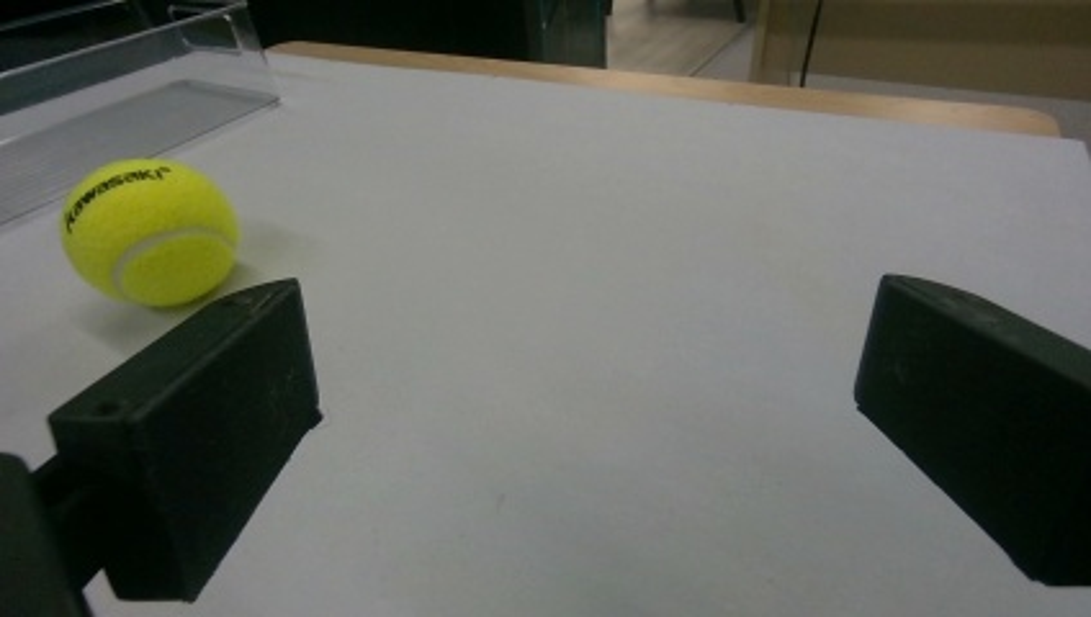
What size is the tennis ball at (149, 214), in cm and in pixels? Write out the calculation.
Real size ≈ 6.2 cm
Endpoints: (149, 160), (149, 304)
Apparent size = 304 − 160 = 144 px
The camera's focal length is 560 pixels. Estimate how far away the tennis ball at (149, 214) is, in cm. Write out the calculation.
Distance = focal length × real size / apparent size = 560 × 6.2 / 144 = 24.1 cm
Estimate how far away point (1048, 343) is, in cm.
6.5
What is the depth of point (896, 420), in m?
0.080
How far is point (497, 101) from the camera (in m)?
0.435
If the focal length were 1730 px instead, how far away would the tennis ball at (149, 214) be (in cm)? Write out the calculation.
Distance = focal length × real size / apparent size = 1730 × 6.2 / 144 = 74.5 cm
